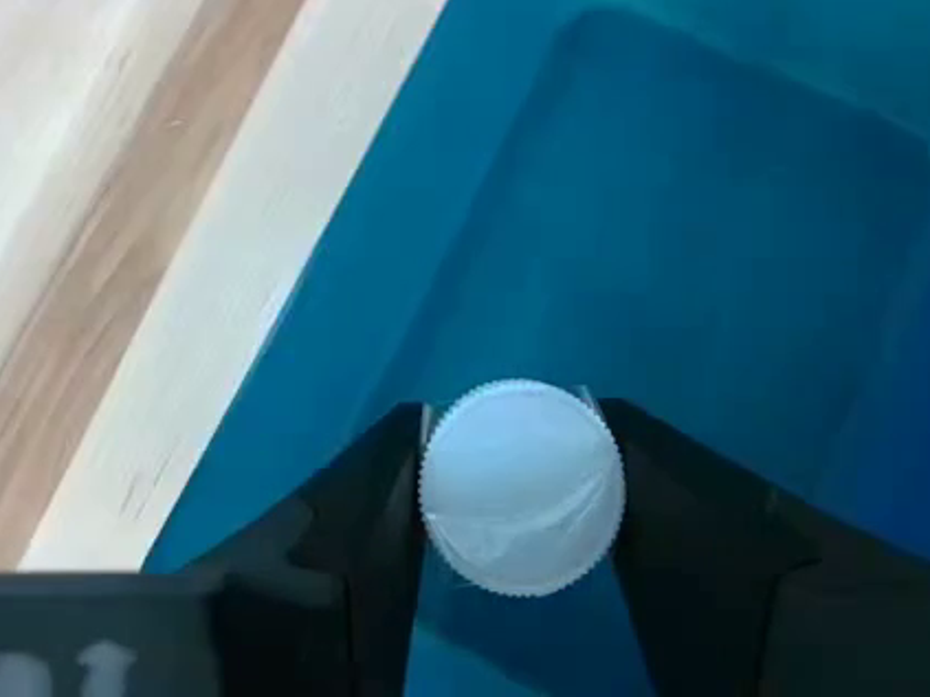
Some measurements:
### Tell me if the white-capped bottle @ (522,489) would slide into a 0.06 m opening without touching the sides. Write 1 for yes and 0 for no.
1

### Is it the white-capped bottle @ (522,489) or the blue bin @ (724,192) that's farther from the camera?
the blue bin

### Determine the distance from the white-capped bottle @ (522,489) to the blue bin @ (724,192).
0.126 m

